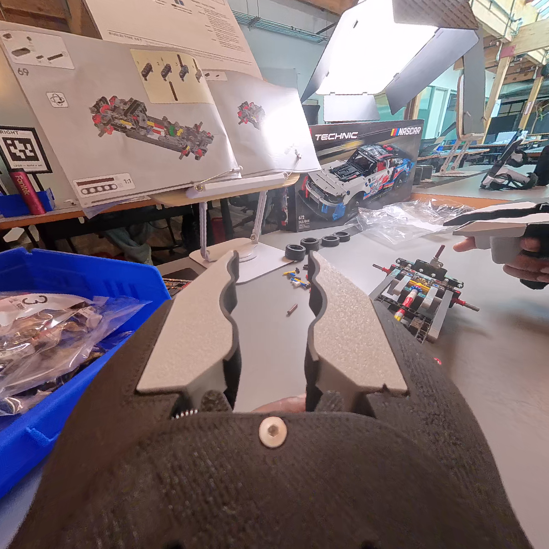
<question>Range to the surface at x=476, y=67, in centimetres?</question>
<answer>95.7 cm</answer>
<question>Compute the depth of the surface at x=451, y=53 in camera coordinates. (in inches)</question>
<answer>19.2 in</answer>
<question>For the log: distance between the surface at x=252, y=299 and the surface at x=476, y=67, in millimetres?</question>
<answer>1386 mm</answer>
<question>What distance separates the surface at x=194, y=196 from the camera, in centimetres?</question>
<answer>36.6 cm</answer>
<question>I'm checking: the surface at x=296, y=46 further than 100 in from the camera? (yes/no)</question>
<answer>yes</answer>
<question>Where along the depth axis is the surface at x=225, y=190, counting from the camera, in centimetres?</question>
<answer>39.1 cm</answer>
